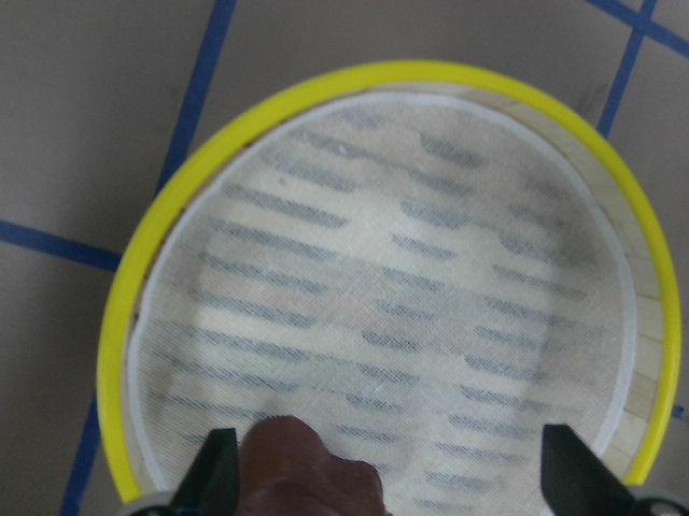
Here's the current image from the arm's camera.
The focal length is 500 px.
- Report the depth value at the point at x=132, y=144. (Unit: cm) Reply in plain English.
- The range from the camera to the point at x=132, y=144 is 27.0 centimetres.
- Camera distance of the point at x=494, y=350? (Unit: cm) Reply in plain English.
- The scene depth at the point at x=494, y=350 is 23.1 centimetres.
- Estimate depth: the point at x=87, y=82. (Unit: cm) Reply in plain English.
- Along the camera's viewing axis, the point at x=87, y=82 is 26.3 centimetres out.
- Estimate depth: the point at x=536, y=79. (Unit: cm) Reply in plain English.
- The point at x=536, y=79 sits 31.8 centimetres from the camera.
